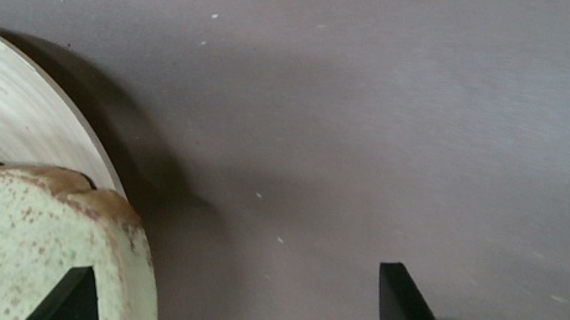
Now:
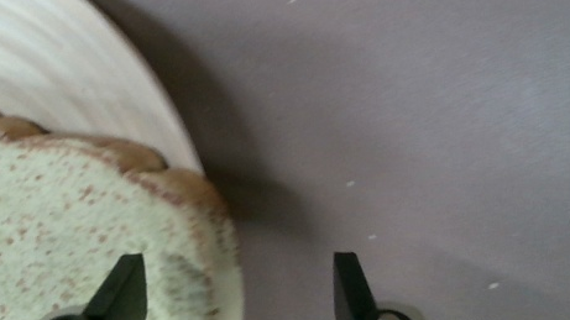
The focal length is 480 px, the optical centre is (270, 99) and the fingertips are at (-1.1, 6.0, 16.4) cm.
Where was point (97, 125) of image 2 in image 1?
[40, 156]
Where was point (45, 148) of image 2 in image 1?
out of view
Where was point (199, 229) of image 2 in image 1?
[113, 237]
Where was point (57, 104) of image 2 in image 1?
[6, 140]
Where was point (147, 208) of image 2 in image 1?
[74, 222]
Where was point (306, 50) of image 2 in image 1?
[216, 83]
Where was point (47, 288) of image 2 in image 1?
[0, 296]
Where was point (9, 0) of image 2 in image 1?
out of view
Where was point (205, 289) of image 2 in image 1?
[119, 286]
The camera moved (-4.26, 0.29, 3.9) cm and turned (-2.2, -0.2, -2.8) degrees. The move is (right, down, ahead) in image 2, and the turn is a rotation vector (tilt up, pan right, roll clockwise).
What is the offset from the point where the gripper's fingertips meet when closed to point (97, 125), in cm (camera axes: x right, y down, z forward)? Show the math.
In image 1: (40, 156)
Lens distortion: small
Without the rotation = (40, 156) rotated by (2.2, 0.2, 2.8) degrees = (41, 126)
Disparity in x = 41 - 97 = -56 px
Pixels from centre = 41 - 270 = -229 px
Depth = (focal length × move right - pixels from centre × move ahead) / disparity = (480 × (-4.26) - (-229) × 3.9) / (-56) = (-2044.8 - (-893.1)) / (-56) = -1151.7 / (-56) = 20.6 cm
Right of the camera = (x - centre x) × depth / focal length = (97 - 270) × 20.6 / 480 = -7.4 cm
Down from the camera = (y - centre y) × depth / focal length = (125 - 99) × 20.6 / 480 = 1.1 cm
Offset = (right, down, depth) - fingertips = (-7.4, 1.1, 20.6) - (-1.1, 6.0, 16.4) = (-6.3, -4.9, 4.2) cm
Between the fingers? no
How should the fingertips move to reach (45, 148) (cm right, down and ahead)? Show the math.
In image 1: out of view, so can't triangulate
Depth by eye ≈ 18.4 cm
Right of the camera = (x - centre x) × depth / focal length = (45 - 270) × 18.4 / 480 = -8.6 cm
Down from the camera = (y - centre y) × depth / focal length = (148 - 99) × 18.4 / 480 = 1.9 cm
Offset = (right, down, depth) - fingertips = (-8.6, 1.9, 18.4) - (-1.1, 6.0, 16.4) = (-7.5, -4.1, 2.0) cm
Between the fingers? no
